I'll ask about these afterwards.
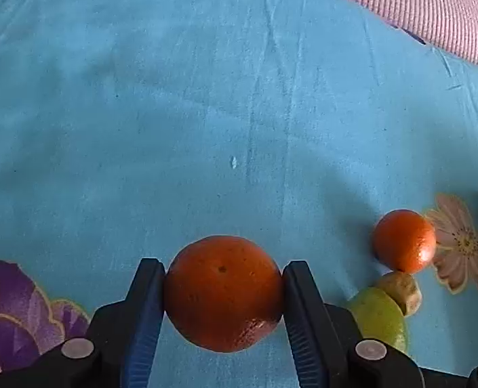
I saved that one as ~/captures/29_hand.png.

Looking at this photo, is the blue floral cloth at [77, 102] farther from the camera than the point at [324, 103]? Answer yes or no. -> No.
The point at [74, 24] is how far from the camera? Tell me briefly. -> Looks like 21.7 centimetres.
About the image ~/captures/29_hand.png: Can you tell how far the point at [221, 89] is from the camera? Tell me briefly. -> Close to 23.3 centimetres.
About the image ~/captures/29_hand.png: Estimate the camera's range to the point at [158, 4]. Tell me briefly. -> 24.9 centimetres from the camera.
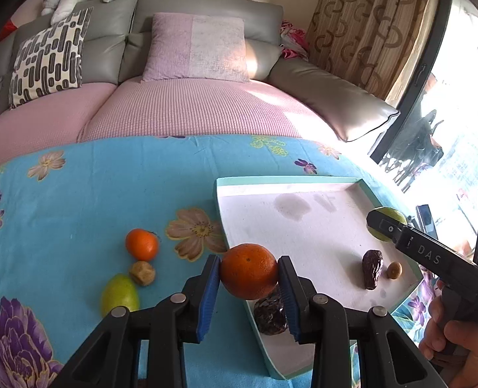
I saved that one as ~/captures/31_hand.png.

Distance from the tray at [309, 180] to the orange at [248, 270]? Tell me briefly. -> Estimated: 23.2 centimetres.
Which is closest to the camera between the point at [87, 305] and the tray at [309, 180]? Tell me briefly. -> Going with the point at [87, 305].
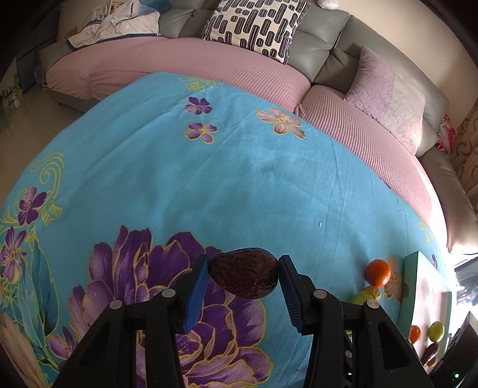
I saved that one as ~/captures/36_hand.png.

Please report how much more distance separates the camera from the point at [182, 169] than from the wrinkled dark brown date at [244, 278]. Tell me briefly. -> Something like 7.6 centimetres.
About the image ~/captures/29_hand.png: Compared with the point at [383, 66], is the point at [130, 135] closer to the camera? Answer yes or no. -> Yes.
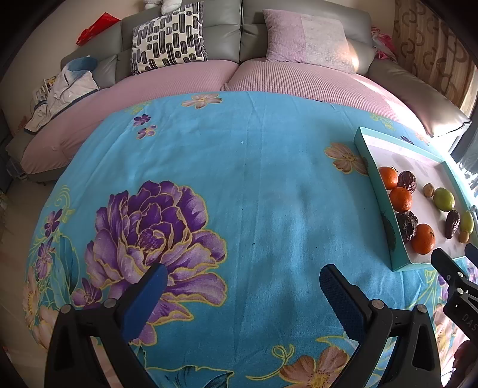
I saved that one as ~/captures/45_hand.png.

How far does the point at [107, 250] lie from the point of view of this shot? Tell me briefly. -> I'd estimate 16.4 centimetres.
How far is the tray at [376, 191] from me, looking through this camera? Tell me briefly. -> It's roughly 19.4 centimetres from the lens.
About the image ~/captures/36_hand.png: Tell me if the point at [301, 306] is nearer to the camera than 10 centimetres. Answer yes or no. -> Yes.
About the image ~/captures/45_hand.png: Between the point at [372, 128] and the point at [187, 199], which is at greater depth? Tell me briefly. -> I think the point at [372, 128].
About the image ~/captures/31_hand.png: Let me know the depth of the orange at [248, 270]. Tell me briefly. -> I'd estimate 10.6 centimetres.
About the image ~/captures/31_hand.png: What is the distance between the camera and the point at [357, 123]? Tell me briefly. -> I'd say 56.1 centimetres.
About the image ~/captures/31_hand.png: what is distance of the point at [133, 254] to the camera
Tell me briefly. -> 17.1 centimetres, roughly.
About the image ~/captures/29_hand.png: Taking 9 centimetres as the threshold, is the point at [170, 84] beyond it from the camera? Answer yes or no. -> Yes.
